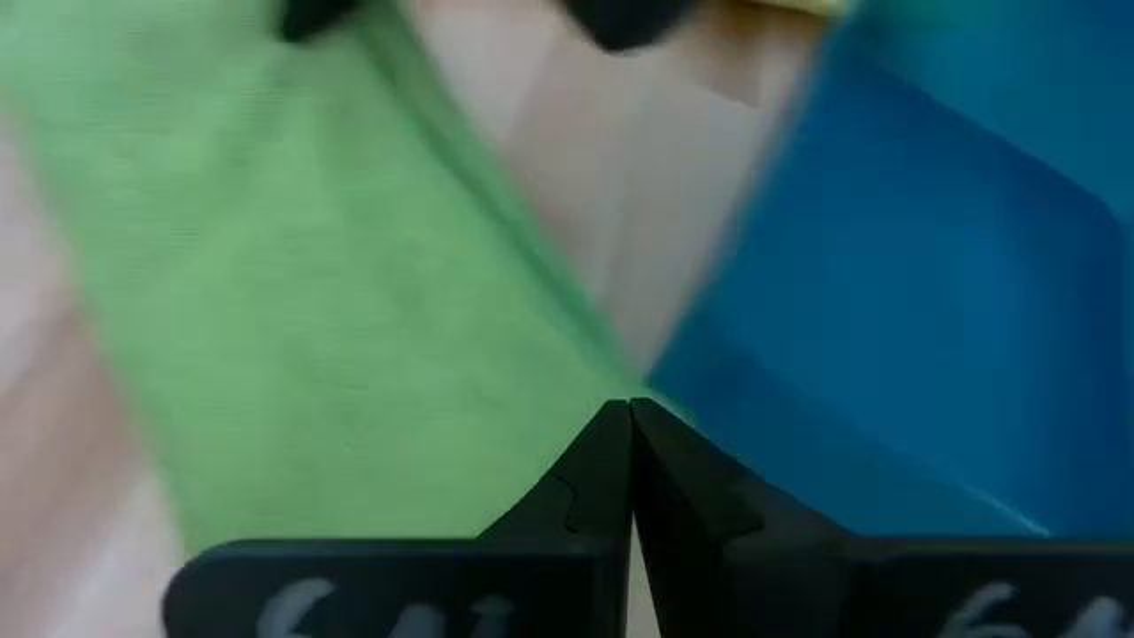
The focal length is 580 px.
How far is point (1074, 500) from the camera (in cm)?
17.8
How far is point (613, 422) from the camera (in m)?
0.093
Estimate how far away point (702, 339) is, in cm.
17.4
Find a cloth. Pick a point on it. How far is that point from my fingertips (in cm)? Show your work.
Where the fingertips would meet: pixel (625, 424), depth ≈ 11.0 cm
Cloth: pixel (367, 365), depth ≈ 14.3 cm
Ahead = object depth - fingertip depth = 14.3 - 11.0 = 3.3 cm
Right of the fingertips ≈ -6.1 cm
Down from the fingertips ≈ -0.9 cm
Total distance = sqrt(ahead^2 + right^2 + down^2) = sqrt(3.3^2 + (-6.1)^2 + (-0.9)^2) = 7.0 cm
